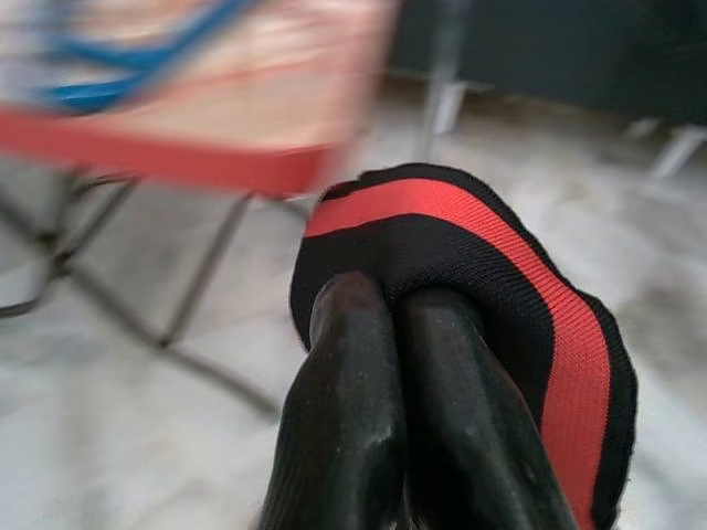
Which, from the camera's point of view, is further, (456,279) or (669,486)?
(669,486)

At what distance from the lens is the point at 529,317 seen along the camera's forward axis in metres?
0.09

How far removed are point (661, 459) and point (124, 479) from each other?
0.98m

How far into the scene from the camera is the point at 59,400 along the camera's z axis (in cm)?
83.5

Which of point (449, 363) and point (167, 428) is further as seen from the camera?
point (167, 428)

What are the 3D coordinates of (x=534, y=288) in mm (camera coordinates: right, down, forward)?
(34, 4, 86)

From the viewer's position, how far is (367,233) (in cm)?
10.7

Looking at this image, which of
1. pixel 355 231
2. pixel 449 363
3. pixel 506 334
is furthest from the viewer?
pixel 355 231

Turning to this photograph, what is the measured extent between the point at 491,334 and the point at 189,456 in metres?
0.84

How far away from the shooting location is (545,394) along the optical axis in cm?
9.0

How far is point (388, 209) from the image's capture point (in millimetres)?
106

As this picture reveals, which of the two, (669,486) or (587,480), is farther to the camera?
(669,486)

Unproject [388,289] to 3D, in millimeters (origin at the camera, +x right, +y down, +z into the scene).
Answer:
(6, 5, 87)

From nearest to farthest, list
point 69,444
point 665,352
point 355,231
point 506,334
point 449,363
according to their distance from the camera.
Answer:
1. point 449,363
2. point 506,334
3. point 355,231
4. point 69,444
5. point 665,352

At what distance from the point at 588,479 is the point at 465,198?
0.216ft

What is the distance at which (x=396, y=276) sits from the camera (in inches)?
3.41

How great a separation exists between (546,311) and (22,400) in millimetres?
1030

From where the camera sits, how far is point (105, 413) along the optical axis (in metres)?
0.83

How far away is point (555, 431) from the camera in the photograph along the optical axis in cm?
9.2

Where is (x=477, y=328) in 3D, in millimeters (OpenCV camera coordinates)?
(21, 11, 80)

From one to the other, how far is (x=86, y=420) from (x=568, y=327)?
3.117ft

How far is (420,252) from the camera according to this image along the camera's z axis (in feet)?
0.29

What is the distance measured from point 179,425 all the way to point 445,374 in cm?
87.3
